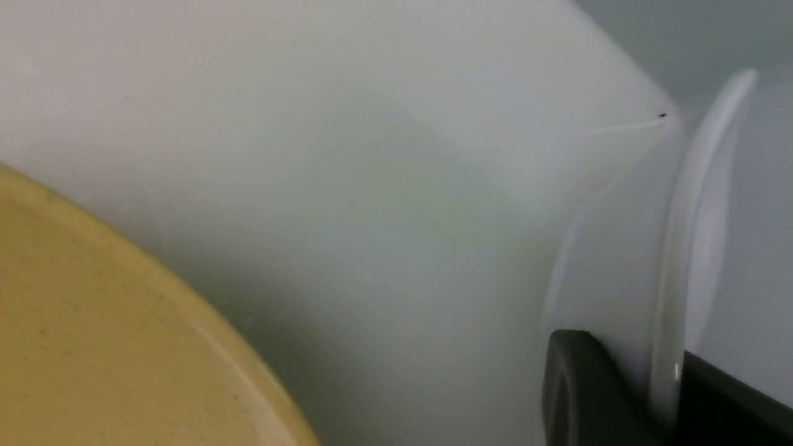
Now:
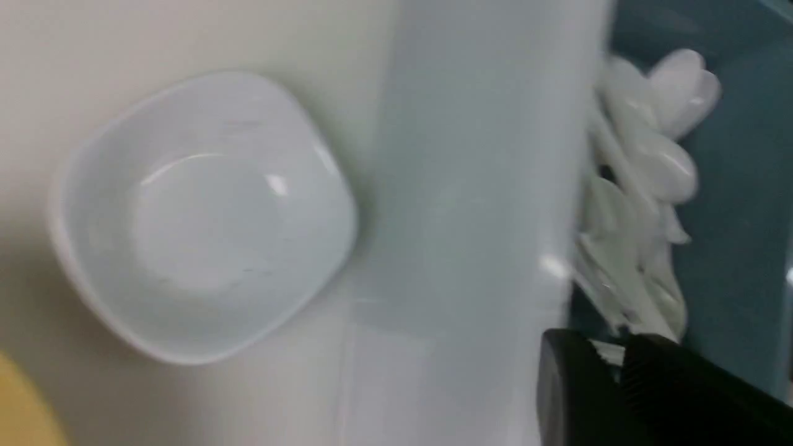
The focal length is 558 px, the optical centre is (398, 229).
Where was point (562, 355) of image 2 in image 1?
on the gripper
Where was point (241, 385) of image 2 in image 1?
out of view
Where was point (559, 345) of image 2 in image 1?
on the gripper
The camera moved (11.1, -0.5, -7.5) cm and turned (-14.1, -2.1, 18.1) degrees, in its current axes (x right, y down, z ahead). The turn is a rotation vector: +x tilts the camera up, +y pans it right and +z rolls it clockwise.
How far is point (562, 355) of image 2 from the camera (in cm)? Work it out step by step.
Same point in image 1: it moves with the camera, so can't triangulate
Estimated depth ≈ 10.2 cm
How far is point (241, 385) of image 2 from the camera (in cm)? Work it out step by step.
Same point in image 1: out of view, so can't triangulate
Estimated depth ≈ 28.5 cm
